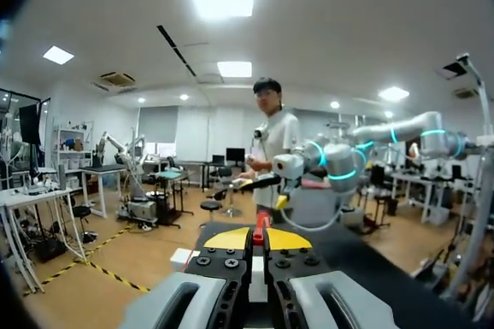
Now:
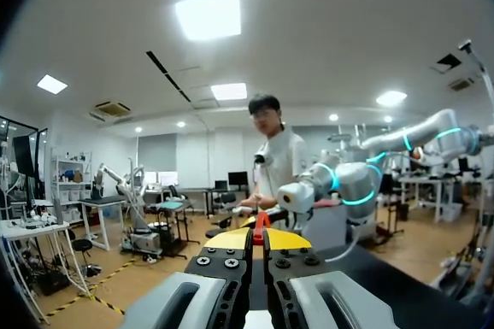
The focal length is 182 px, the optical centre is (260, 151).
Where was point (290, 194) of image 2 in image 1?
[283, 162]
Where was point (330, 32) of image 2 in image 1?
[339, 24]
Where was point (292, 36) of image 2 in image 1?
[302, 23]
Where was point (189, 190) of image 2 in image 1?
[186, 163]
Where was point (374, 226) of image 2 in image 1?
[362, 215]
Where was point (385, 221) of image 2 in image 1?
[373, 213]
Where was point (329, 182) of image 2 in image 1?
[317, 158]
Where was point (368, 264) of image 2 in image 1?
[347, 239]
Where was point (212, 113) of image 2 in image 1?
[216, 88]
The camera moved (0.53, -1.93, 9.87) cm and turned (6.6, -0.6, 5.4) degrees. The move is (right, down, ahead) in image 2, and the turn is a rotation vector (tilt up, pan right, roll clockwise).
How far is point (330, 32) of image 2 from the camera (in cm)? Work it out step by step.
Match in image 1: (339, 24)
Lens distortion: too large to triangulate
Depth by eye ≈ 165.9 cm
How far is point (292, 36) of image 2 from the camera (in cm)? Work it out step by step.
Match in image 1: (302, 23)
Lens distortion: too large to triangulate
Depth by eye ≈ 177.0 cm
